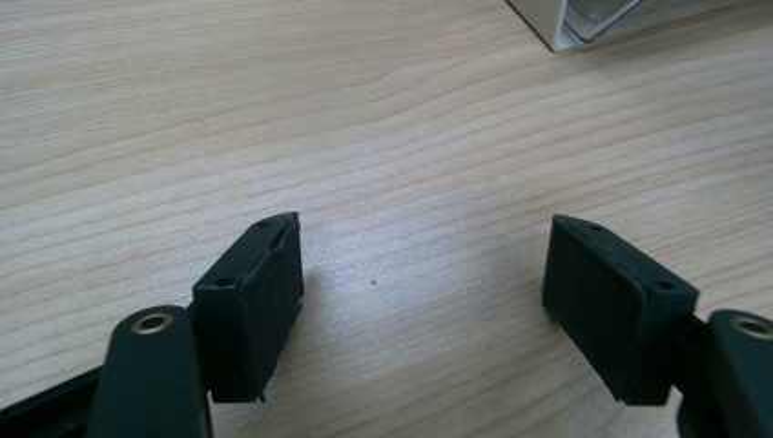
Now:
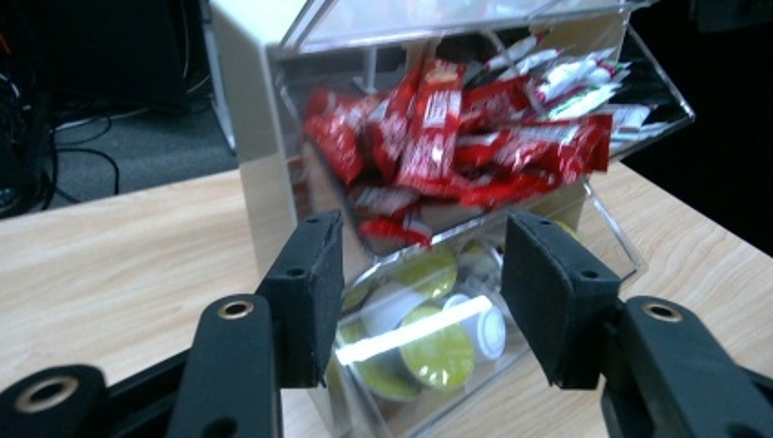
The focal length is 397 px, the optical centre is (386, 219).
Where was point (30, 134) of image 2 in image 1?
out of view
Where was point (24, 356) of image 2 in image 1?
out of view
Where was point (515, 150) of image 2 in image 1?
out of view
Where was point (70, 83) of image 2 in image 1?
out of view
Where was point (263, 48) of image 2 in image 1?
out of view
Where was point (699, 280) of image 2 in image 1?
out of view
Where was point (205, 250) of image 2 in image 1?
out of view
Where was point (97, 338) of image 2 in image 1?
out of view
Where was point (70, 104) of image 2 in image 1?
out of view
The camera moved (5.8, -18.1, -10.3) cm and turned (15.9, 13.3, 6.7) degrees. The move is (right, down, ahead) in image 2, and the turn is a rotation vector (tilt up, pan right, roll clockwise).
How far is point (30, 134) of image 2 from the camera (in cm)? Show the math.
Match in image 1: out of view, so can't triangulate
Depth by eye ≈ 132.9 cm
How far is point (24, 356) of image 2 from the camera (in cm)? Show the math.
Match in image 1: out of view, so can't triangulate
Depth by eye ≈ 29.7 cm
